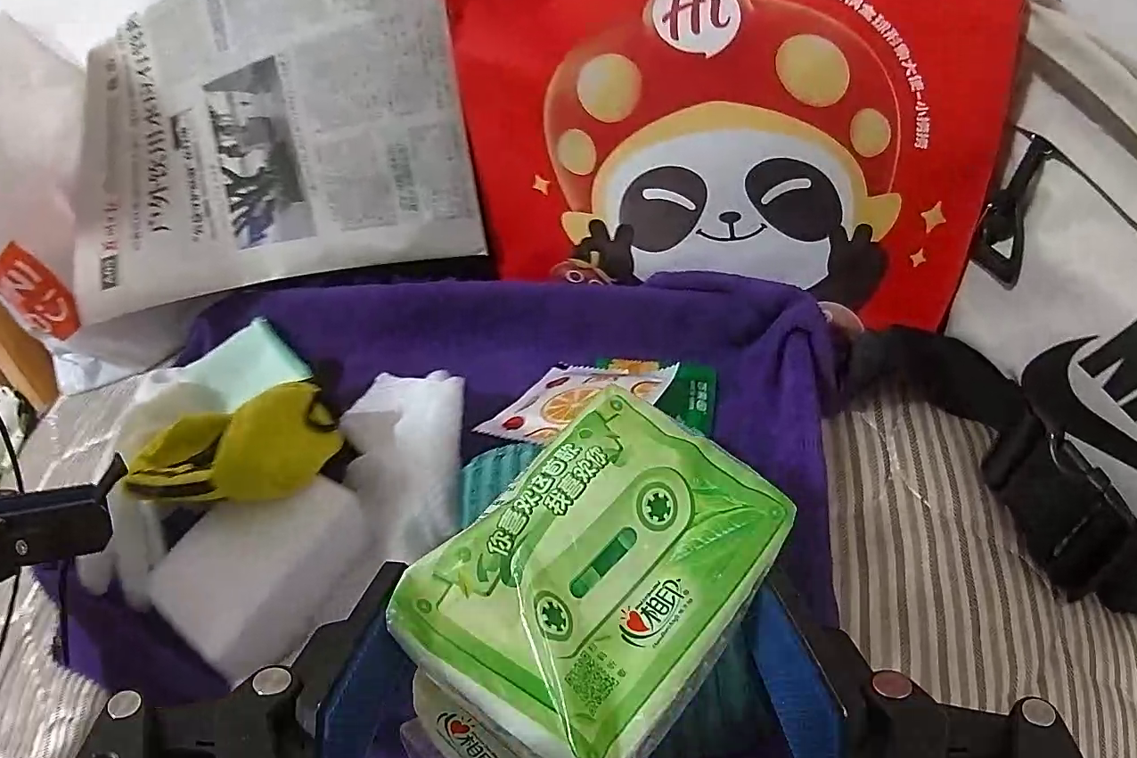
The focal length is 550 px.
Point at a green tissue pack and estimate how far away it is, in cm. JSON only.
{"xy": [583, 609], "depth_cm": 9.5}
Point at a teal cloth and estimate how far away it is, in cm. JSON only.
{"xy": [727, 718], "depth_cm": 13.2}
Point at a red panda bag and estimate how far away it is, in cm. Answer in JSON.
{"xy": [737, 50], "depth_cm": 16.1}
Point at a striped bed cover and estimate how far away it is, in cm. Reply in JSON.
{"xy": [939, 597], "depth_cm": 16.7}
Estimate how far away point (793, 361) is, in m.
0.20
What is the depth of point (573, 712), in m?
0.09
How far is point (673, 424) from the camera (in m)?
0.12
